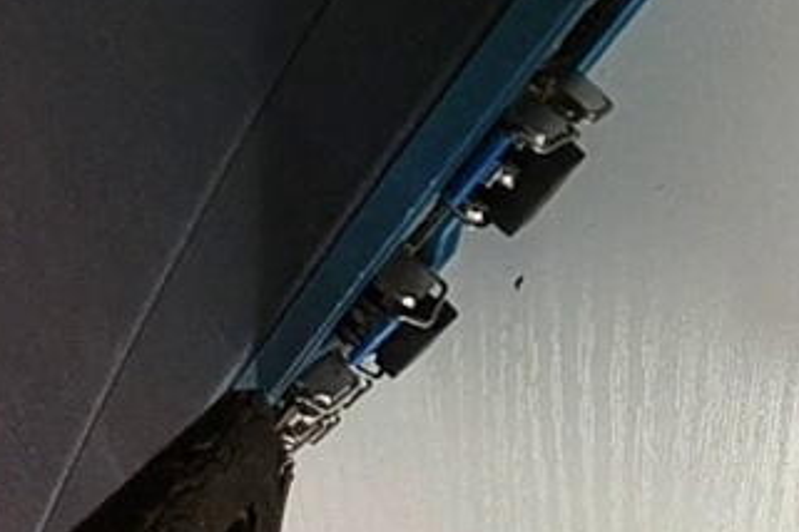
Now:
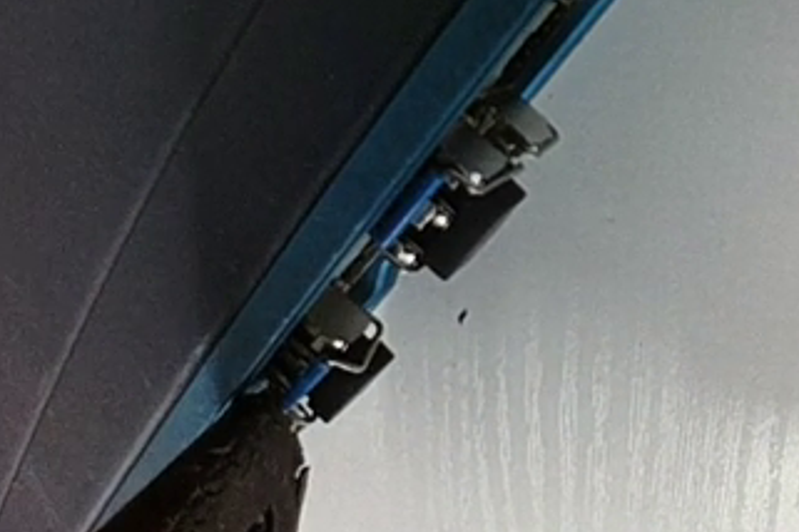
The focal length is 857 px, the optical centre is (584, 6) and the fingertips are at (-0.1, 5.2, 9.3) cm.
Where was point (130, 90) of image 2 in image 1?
[216, 62]
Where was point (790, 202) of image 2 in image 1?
out of view
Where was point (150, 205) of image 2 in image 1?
[233, 168]
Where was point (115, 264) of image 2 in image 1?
[196, 229]
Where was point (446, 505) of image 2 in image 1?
[500, 467]
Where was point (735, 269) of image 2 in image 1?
[777, 232]
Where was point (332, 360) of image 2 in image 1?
[401, 315]
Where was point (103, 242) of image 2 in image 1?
[184, 208]
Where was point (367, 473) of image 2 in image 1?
[423, 437]
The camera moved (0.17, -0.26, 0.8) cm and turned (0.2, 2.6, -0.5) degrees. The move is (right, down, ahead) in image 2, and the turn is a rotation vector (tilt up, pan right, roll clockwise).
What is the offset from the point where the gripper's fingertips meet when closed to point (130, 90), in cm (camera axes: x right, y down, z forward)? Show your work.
Same point in image 1: (216, 62)
Lens distortion: too large to triangulate
Depth by eye ≈ 8.5 cm
Right of the camera ≈ -5.0 cm
Down from the camera ≈ 0.9 cm
Offset = (right, down, depth) - fingertips = (-5.0, 0.9, 8.5) - (-0.1, 5.2, 9.3) = (-4.9, -4.3, -0.8) cm
Between the fingers? no
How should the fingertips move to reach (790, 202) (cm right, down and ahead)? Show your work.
Same point in image 1: out of view, so can't triangulate
Depth by eye ≈ 10.6 cm
Right of the camera = (x - centre x) · depth / focal length = (790 - 584) · 10.6 / 857 = 2.5 cm
Down from the camera = (y - centre y) · depth / focal length = (202 - 6) · 10.6 / 857 = 2.4 cm
Offset = (right, down, depth) - fingertips = (2.5, 2.4, 10.6) - (-0.1, 5.2, 9.3) = (2.6, -2.8, 1.3) cm
Between the fingers? no
